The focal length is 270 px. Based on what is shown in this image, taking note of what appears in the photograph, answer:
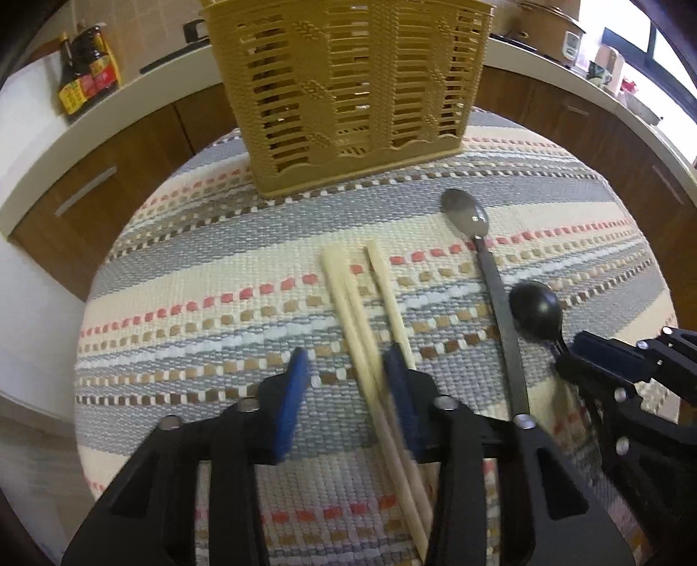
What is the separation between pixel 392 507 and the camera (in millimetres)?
94

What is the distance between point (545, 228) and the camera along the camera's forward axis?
0.17m

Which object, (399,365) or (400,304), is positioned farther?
(400,304)

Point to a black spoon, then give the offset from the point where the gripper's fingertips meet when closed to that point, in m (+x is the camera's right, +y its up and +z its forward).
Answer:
(536, 308), offset (0.110, 0.023, -0.002)

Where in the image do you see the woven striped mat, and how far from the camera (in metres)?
(217, 269), 0.159 metres

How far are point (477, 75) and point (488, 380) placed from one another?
0.696ft

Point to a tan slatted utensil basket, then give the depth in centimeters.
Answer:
(349, 86), 12.6 centimeters

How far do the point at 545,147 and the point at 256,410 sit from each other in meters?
0.37

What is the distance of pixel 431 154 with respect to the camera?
19.7cm

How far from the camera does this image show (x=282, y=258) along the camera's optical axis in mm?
160

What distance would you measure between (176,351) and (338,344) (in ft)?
0.33

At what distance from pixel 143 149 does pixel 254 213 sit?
0.23 meters

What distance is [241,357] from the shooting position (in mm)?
132

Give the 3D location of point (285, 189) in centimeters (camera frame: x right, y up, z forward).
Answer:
(-4.7, 7.2, 18.3)

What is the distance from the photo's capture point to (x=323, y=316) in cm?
14.2

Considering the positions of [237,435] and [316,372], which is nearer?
[237,435]

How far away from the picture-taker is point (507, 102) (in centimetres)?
34.0

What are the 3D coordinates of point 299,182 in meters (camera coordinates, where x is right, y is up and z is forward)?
(-0.036, 0.077, 0.182)

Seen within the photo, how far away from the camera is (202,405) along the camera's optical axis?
120 mm

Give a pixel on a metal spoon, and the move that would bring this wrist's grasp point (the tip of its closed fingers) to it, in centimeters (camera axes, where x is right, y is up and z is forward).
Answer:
[492,277], offset (8.6, 4.1, 1.4)

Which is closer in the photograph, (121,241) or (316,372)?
(316,372)
